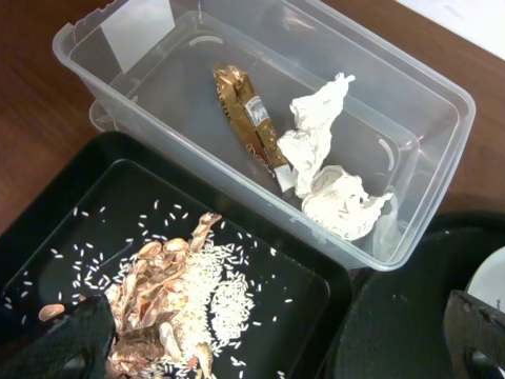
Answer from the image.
The black tray @ (x=118, y=178) sits two hundred eighty-nine millimetres from the gripper's fingertips.
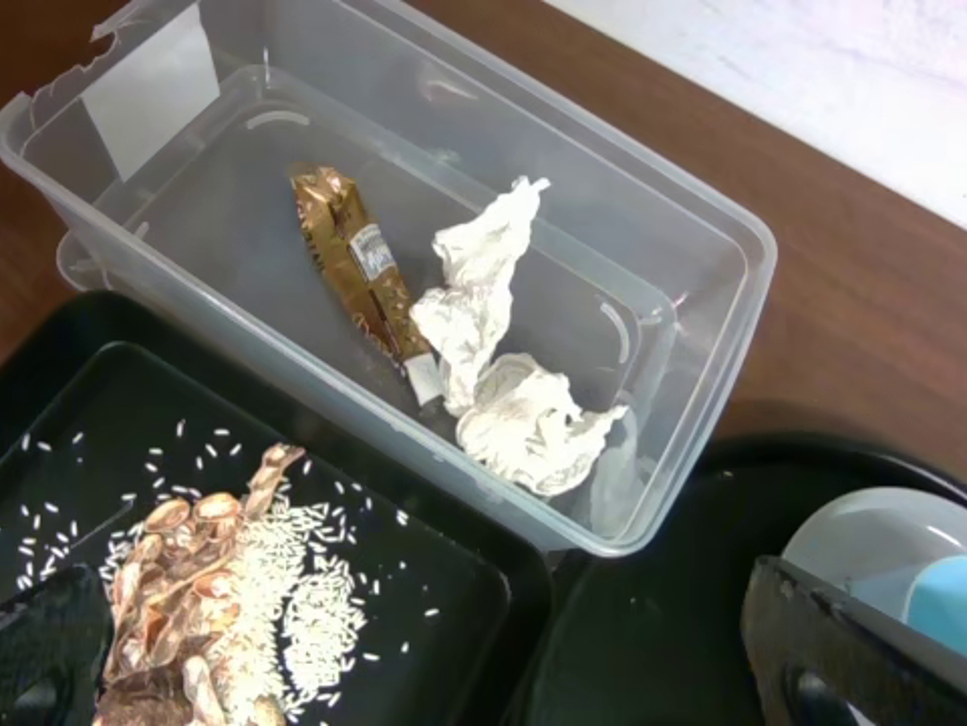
The black tray @ (x=105, y=376) sits two hundred ninety-five millimetres from the gripper's fingertips.
